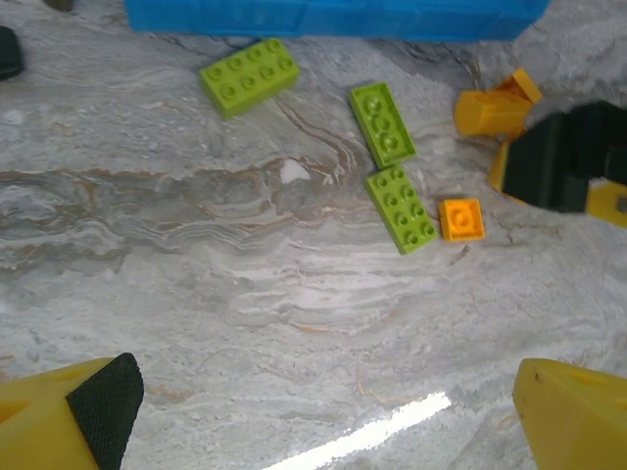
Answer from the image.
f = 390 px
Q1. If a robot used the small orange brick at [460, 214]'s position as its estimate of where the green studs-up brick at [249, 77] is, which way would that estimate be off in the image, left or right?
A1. right

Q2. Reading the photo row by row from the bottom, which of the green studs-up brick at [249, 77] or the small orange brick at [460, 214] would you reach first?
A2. the small orange brick

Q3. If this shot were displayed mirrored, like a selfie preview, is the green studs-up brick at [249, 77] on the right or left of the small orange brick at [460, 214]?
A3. right

